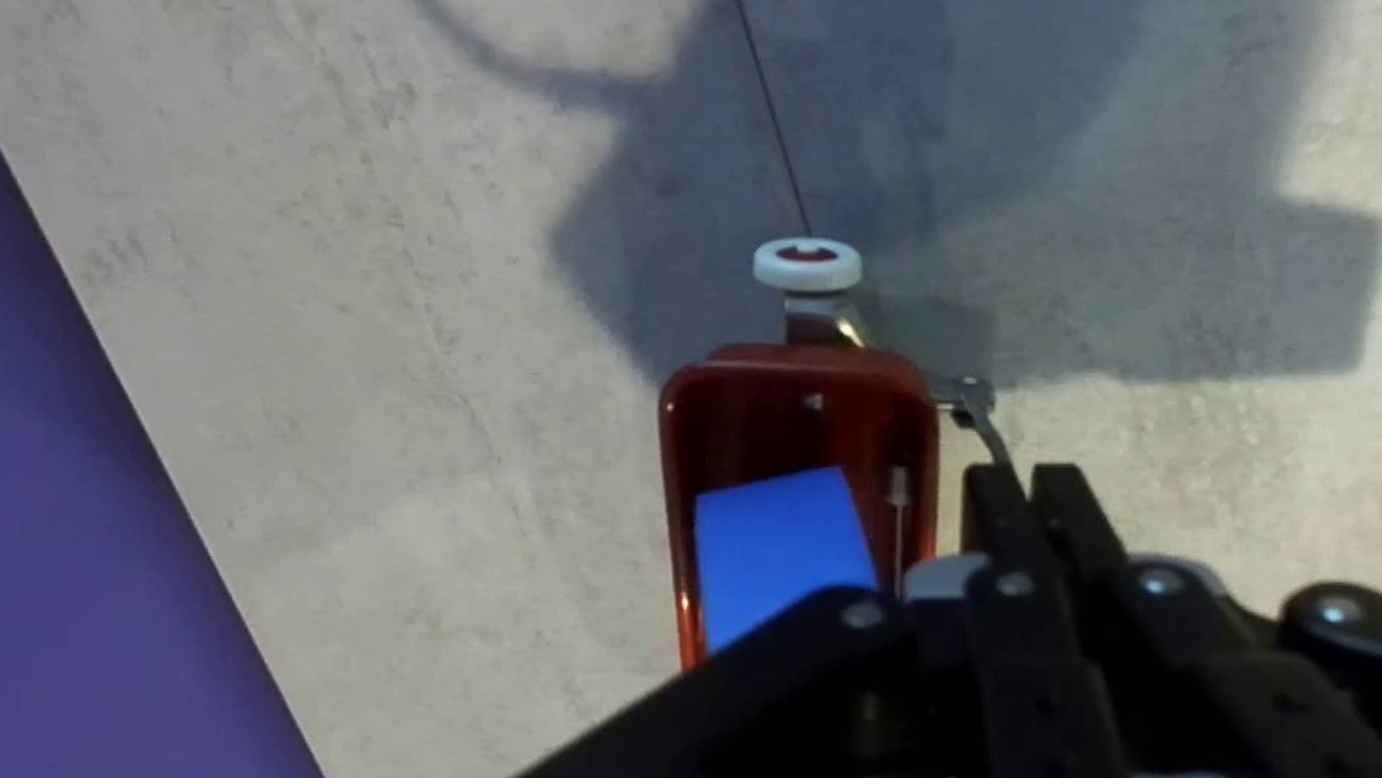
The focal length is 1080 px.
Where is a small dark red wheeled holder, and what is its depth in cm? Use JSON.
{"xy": [813, 403], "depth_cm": 17.9}
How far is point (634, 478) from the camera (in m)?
0.272
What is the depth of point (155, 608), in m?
0.331
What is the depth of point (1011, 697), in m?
0.098
